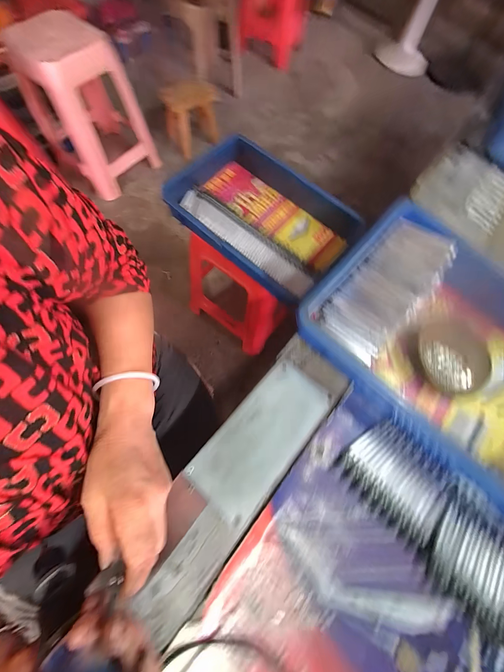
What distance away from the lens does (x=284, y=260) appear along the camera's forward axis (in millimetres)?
587

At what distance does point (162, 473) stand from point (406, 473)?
12.33 inches

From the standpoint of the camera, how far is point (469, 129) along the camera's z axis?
54.9 cm

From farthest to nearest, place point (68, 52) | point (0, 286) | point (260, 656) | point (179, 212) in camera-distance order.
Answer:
1. point (68, 52)
2. point (179, 212)
3. point (260, 656)
4. point (0, 286)

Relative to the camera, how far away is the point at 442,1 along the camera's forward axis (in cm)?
149.2

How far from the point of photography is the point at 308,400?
34.3cm

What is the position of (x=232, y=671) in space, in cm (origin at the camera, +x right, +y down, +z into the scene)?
(-2.0, 34.8, 26.1)

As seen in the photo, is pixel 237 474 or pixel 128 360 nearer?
pixel 128 360

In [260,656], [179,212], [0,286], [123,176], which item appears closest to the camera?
[0,286]

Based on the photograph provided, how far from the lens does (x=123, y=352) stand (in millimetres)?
261

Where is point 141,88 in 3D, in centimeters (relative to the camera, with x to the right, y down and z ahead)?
(-56.1, -125.4, 121.8)

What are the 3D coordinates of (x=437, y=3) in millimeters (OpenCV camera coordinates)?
(1133, -2046, 1507)

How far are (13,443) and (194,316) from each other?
0.907m

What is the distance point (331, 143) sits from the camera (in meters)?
1.381

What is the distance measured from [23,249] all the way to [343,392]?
0.368 meters

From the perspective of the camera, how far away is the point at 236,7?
1.101 m

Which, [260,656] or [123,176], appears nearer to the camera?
[260,656]

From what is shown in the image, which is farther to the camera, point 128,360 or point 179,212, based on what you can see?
point 179,212

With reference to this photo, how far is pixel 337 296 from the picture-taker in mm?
375

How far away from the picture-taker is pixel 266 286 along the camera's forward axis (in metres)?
0.560

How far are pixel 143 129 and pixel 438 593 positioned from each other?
168.4 centimetres

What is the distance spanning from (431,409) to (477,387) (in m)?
0.082

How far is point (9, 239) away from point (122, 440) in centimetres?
17.5
